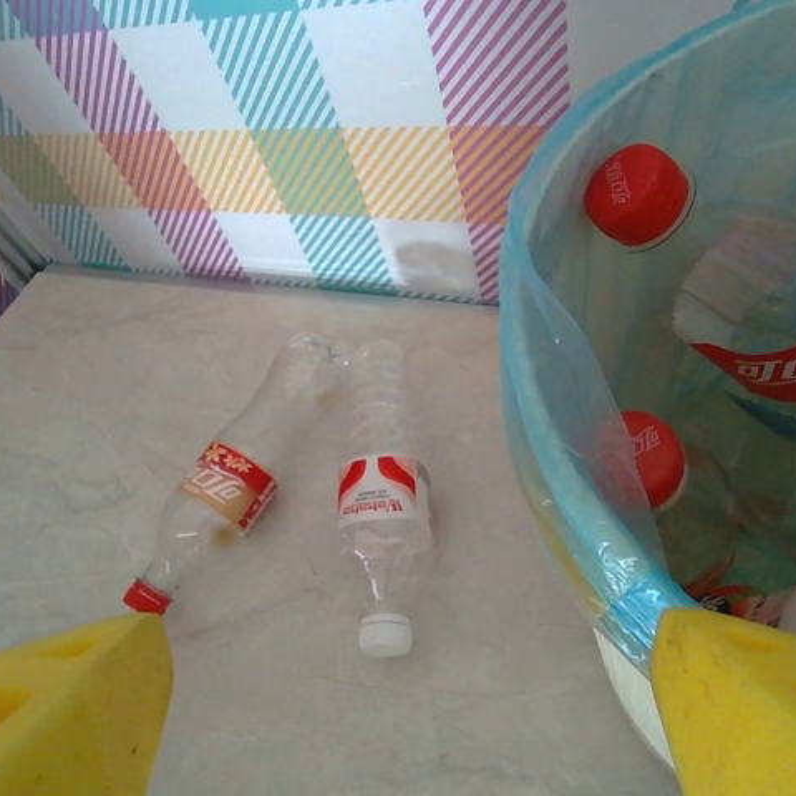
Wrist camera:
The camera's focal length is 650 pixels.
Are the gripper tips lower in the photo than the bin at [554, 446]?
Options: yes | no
yes
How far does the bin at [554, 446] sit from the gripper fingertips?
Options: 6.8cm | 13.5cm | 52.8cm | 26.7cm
6.8cm
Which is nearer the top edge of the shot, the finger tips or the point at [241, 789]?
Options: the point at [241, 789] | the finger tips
the finger tips
